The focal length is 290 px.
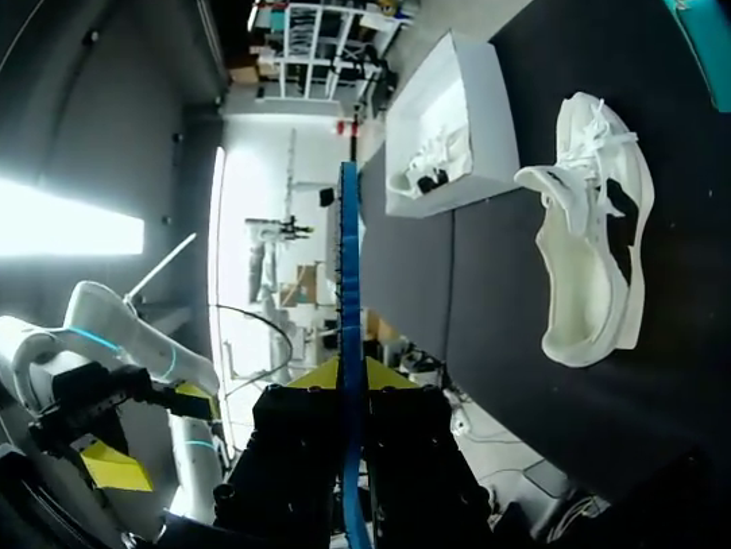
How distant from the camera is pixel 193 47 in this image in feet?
7.963

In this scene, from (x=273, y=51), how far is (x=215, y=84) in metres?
1.325

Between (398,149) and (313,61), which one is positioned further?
(313,61)

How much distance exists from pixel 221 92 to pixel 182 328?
13.917ft

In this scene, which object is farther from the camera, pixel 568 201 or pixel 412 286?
pixel 412 286

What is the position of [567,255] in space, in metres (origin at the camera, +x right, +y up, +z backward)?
(0.190, 0.015, -0.220)

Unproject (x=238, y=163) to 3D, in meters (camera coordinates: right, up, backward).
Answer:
(-2.159, 1.860, -4.248)

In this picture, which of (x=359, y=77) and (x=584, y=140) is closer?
(x=584, y=140)

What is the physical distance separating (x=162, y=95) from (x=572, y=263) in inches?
188.46

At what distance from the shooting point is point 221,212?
423.6 cm

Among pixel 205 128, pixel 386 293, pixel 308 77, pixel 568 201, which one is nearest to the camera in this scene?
pixel 568 201

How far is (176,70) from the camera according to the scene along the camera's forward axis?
2714 mm

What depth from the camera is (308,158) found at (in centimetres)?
443.5

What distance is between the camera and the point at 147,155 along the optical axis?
9.413ft

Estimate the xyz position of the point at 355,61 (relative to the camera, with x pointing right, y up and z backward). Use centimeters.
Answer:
(-10.9, 287.1, -308.4)

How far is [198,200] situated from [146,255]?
1.333 metres

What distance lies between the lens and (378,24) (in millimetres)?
2373

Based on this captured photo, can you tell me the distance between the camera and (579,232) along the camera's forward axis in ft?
0.578

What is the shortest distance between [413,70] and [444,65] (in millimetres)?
2609

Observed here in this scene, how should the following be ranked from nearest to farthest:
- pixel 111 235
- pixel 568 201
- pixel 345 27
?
pixel 568 201, pixel 111 235, pixel 345 27

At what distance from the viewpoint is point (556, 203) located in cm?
21.6

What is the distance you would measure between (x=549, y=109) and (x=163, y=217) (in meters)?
4.858

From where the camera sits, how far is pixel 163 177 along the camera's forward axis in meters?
3.461
